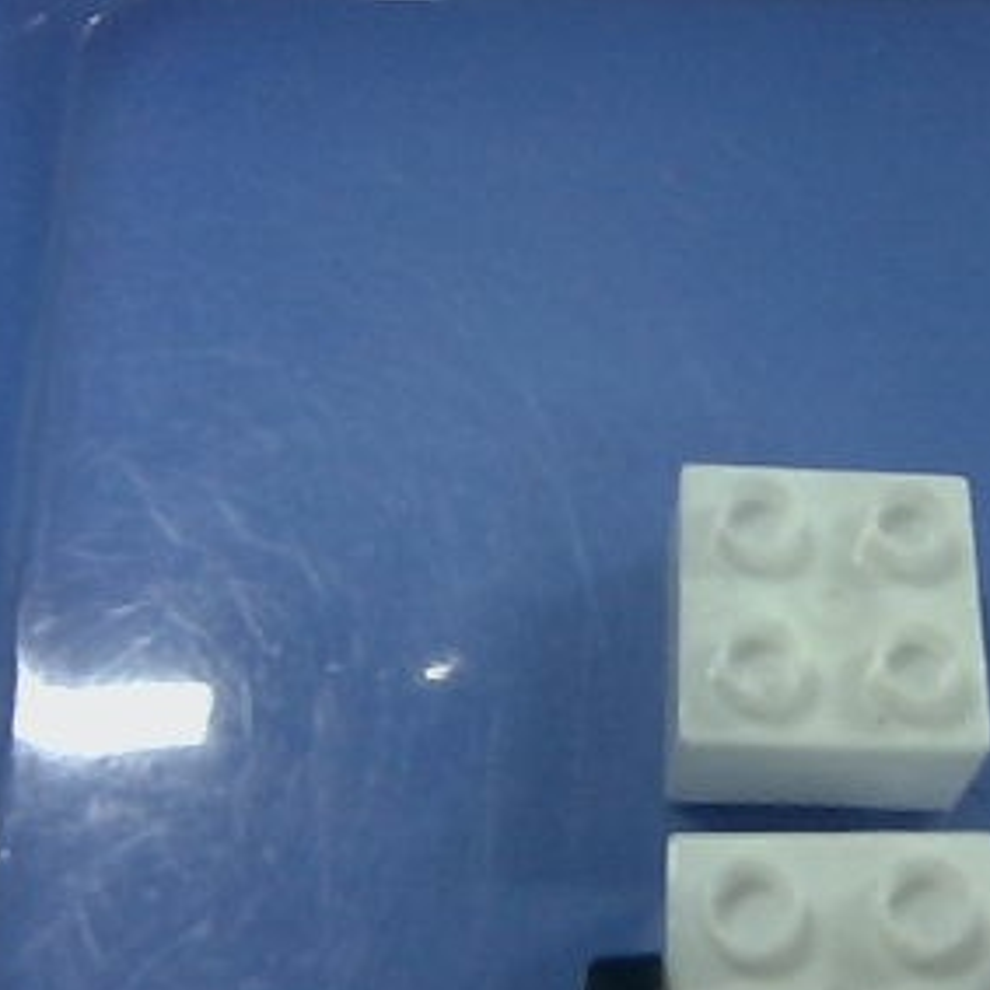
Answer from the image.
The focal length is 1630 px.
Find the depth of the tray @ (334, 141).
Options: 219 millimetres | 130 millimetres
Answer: 219 millimetres
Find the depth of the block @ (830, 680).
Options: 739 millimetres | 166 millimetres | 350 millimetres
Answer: 166 millimetres
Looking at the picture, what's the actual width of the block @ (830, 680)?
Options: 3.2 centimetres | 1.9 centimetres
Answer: 3.2 centimetres
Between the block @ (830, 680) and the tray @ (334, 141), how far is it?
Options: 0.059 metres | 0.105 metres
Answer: 0.105 metres
